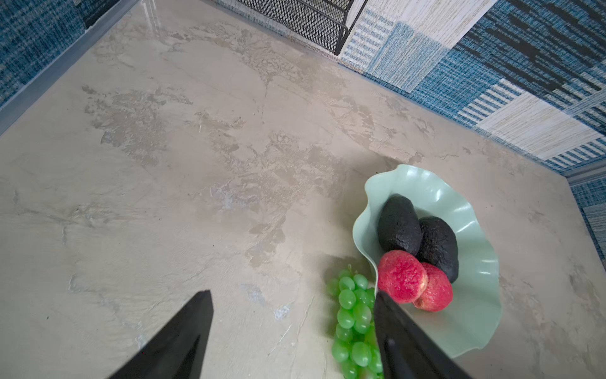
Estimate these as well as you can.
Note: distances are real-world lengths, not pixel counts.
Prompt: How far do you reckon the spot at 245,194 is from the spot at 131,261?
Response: ~143mm

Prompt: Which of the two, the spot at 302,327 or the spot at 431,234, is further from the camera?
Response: The spot at 431,234, by depth.

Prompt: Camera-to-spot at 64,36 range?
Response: 344mm.

